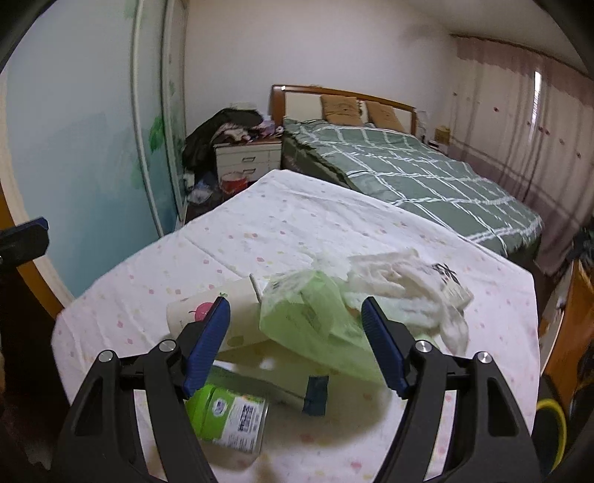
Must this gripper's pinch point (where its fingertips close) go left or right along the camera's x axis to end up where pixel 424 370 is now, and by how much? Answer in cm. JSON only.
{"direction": "right", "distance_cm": 4.1}

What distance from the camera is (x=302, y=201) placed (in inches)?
17.30

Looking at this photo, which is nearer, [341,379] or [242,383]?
[242,383]

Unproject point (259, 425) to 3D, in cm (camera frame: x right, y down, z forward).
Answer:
(-2.3, 11.8, 11.1)

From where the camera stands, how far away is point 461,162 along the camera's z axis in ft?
5.613

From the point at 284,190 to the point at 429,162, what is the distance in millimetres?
1710

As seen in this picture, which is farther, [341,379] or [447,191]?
[447,191]

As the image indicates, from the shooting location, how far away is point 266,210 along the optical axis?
1.349 ft

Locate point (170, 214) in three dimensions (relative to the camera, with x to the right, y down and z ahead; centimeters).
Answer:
(-87.9, -20.3, 143.5)

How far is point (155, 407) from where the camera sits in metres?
0.042

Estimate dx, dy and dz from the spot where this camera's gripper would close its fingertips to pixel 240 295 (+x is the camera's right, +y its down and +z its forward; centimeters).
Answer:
(-4.4, 0.5, 4.4)

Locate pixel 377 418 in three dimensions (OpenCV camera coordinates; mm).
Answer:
(73, 155, 148)

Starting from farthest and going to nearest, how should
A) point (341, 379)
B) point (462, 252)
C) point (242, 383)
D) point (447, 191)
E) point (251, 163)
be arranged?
1. point (251, 163)
2. point (447, 191)
3. point (462, 252)
4. point (341, 379)
5. point (242, 383)

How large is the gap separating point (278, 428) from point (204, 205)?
6.491 feet

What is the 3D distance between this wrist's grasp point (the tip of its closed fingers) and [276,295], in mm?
22

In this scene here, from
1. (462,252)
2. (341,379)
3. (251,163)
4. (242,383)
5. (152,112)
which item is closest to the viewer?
(242,383)

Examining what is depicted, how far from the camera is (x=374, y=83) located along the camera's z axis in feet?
6.826

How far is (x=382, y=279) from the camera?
8.21 inches

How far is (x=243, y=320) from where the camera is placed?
16.6cm

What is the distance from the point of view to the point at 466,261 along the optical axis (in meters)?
0.311

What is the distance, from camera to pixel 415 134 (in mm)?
2536

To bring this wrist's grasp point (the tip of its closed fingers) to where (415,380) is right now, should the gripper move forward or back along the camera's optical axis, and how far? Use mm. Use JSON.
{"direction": "back", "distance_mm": 71}

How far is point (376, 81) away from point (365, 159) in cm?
160.3

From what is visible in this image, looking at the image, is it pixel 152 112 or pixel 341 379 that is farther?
pixel 152 112

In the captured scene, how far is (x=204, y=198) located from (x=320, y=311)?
1.975m

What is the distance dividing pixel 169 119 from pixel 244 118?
720 mm

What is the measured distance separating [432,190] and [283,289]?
1251mm
